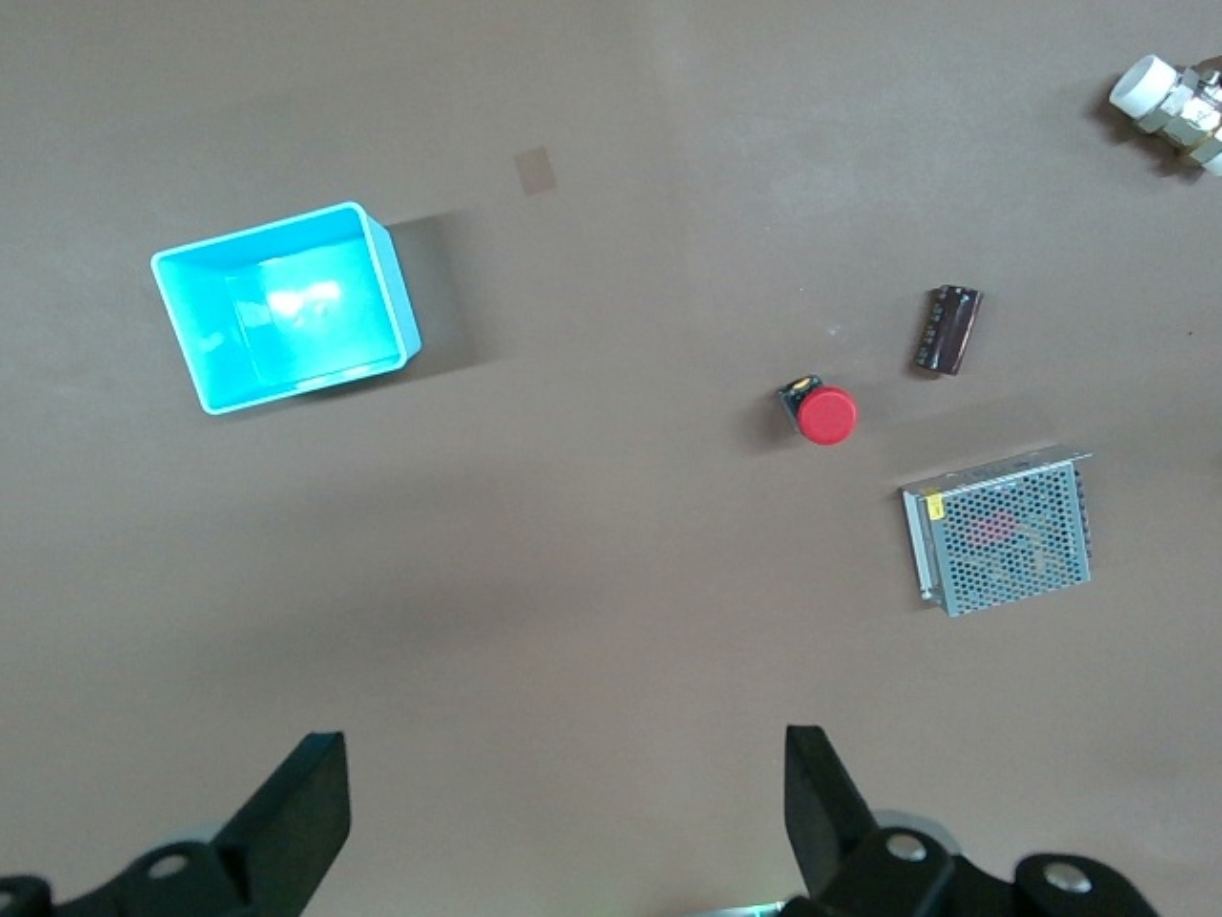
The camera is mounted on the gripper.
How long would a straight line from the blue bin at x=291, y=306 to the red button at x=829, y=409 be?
Roughly 39.6 cm in a straight line.

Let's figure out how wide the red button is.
About 3.9 cm across.

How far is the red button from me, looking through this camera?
Its depth is about 48.6 cm.

